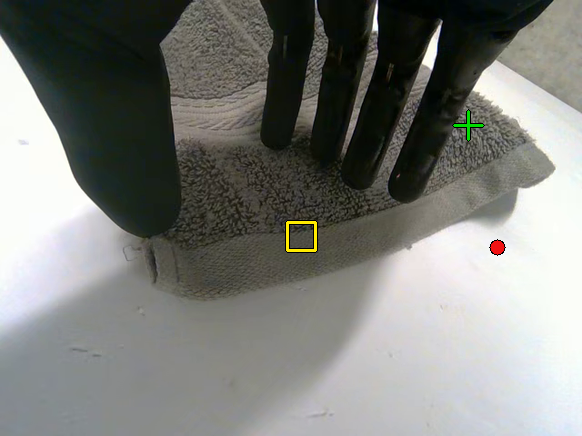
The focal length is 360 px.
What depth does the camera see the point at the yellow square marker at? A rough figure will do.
5 inches.
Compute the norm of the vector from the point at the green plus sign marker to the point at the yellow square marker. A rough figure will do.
5 inches.
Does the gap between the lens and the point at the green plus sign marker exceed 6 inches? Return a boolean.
True
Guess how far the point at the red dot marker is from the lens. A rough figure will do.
7 inches.
